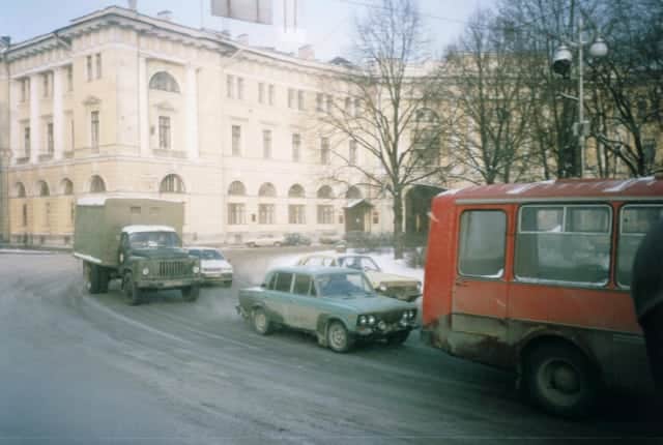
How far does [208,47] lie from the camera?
151 feet

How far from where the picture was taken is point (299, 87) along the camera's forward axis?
37.9 metres

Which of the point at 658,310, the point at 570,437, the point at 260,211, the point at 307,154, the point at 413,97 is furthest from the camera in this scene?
the point at 260,211

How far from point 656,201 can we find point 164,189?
43.2m

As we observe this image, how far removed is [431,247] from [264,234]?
41.5 m

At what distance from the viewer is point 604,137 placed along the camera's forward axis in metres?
20.1

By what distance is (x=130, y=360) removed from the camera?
947 centimetres

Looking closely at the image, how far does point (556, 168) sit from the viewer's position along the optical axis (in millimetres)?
23719

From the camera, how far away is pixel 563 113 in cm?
2152

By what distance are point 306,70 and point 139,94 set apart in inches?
642

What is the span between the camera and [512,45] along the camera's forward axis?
22656 millimetres

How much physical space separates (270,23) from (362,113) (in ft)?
59.5

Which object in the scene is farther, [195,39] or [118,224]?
[195,39]

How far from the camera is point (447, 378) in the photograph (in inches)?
334

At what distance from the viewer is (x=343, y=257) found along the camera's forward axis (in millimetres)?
17969

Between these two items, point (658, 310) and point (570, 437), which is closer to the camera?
point (658, 310)

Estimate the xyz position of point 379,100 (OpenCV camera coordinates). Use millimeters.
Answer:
(2446, -6180, 29469)

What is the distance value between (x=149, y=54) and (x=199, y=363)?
40155 millimetres

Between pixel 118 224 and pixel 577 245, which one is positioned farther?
pixel 118 224

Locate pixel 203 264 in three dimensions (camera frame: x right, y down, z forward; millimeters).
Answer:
(-4925, 1615, 22344)

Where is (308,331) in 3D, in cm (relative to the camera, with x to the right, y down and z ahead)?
(-44, 208, 1105)

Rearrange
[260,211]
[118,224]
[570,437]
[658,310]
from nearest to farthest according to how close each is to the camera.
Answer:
[658,310] → [570,437] → [118,224] → [260,211]

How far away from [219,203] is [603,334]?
43079mm
